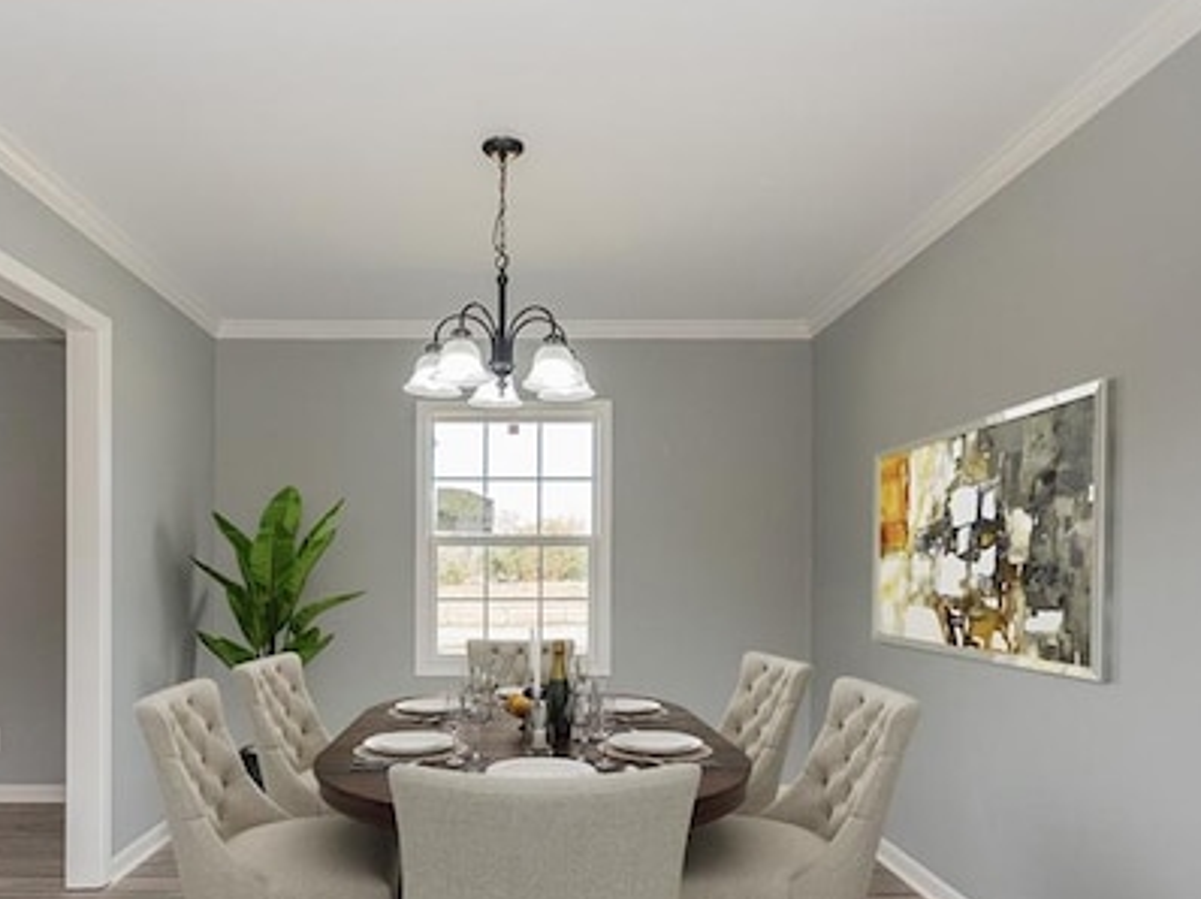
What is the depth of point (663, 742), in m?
2.742
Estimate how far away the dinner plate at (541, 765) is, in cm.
240.3
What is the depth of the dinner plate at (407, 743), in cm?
270.7
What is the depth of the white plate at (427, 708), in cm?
343.4
